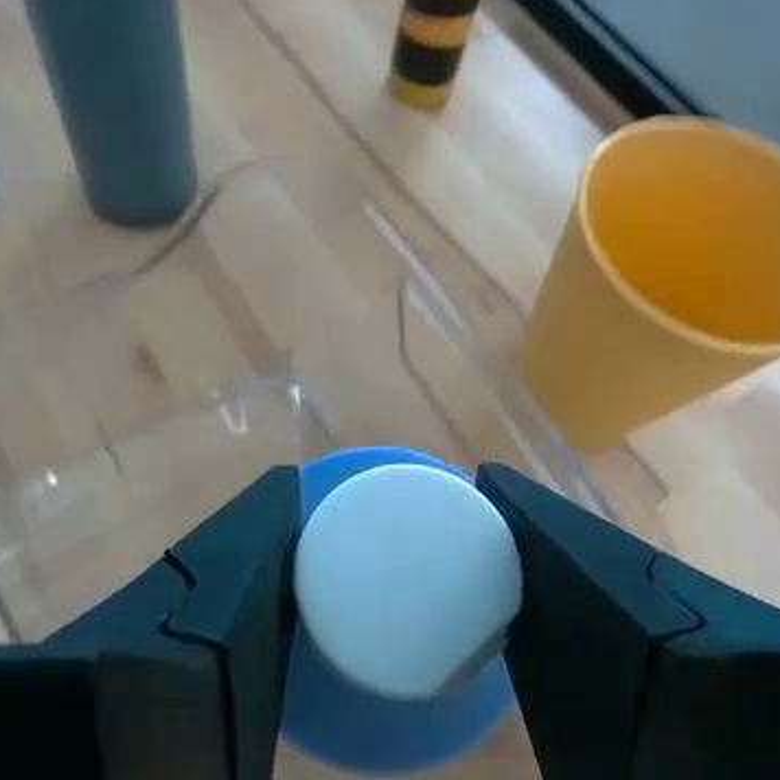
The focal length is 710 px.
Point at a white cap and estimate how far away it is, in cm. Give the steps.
Location: (406, 548)
Edge pixels: (349, 481), (466, 677)
Size in the image = √((466 - 349)² + (677 - 481)²) = 228 px
Actual size ≈ 2.6 cm
Distance from the camera = focal length × actual size / size in the image = 710 × 2.6 / 228 = 8.1 cm
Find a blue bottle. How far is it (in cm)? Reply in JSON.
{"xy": [108, 31], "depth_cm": 22.0}
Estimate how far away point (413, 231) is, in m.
0.32
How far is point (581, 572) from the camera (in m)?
0.07
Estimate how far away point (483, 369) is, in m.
0.29
